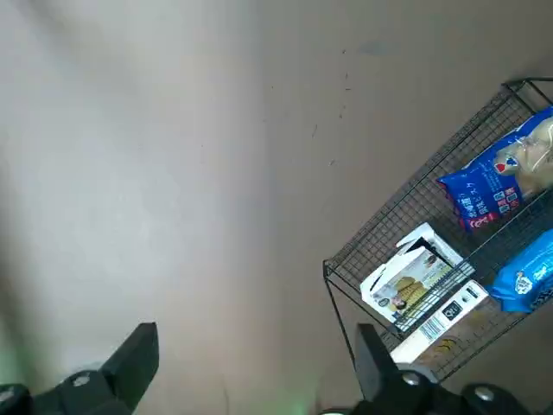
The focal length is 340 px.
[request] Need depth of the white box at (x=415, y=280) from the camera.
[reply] ~20.5 inches.
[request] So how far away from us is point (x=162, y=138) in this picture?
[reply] ~22.8 inches.
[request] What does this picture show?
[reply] A black wire mesh basket holding packaged items sits on a plain pale surface, with dark gripper parts at the bottom edge.
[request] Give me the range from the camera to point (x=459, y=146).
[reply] ~20.4 inches.
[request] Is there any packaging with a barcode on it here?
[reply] Yes, there is.
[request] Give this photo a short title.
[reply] Packaged goods in a wire basket
